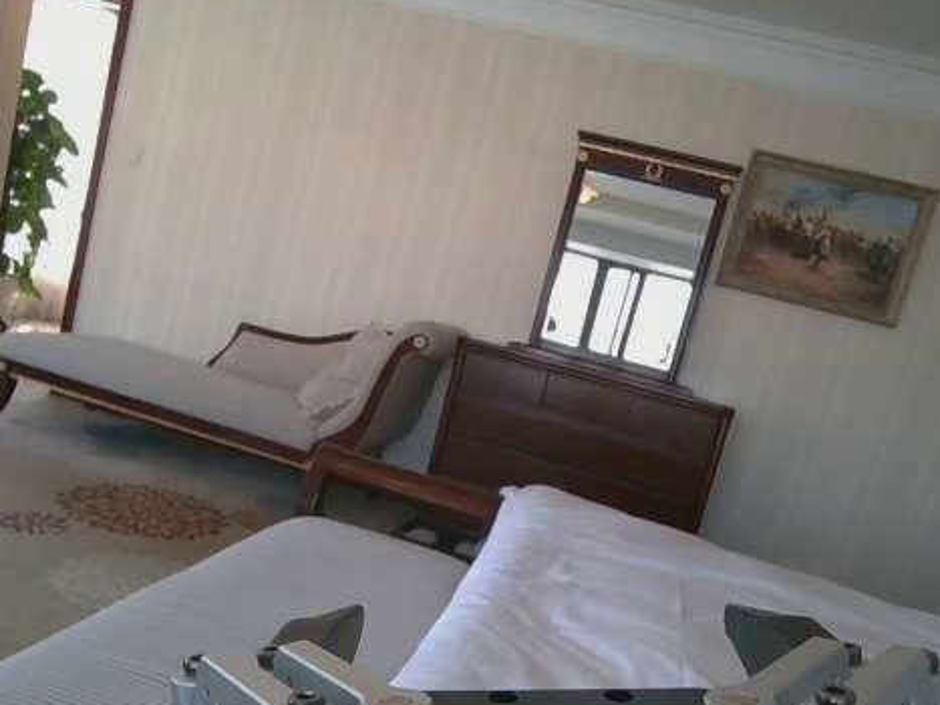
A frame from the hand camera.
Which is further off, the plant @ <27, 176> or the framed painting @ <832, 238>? the plant
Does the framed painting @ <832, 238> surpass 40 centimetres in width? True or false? true
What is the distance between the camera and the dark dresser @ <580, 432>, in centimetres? roughly 327.2 centimetres
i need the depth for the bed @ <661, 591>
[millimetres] roughly 1260 millimetres
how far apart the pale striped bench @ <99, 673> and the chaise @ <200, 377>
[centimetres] roughly 274.4 centimetres
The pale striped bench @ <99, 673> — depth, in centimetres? roughly 96.3 centimetres
